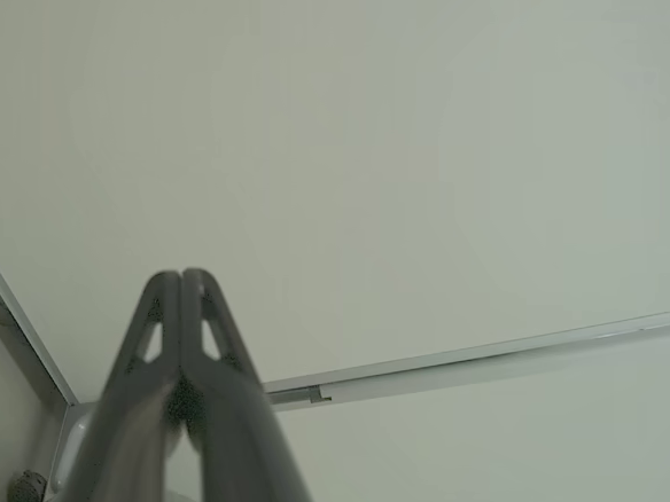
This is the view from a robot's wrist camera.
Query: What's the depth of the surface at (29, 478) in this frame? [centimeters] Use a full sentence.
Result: The range from the camera to the surface at (29, 478) is 78.2 cm.
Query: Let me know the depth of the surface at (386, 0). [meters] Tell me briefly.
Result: The surface at (386, 0) sits 0.631 m from the camera.
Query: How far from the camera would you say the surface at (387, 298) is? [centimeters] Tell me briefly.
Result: The depth of the surface at (387, 298) is 86.0 cm.
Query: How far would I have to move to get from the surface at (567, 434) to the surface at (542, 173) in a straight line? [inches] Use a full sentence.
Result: A straight line from the surface at (567, 434) to the surface at (542, 173) would be 19.9 in long.
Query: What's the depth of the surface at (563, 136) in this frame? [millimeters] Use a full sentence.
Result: From the viewpoint of this photo, the surface at (563, 136) is 753 mm away.
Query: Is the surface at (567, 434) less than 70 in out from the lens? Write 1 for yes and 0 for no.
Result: 1
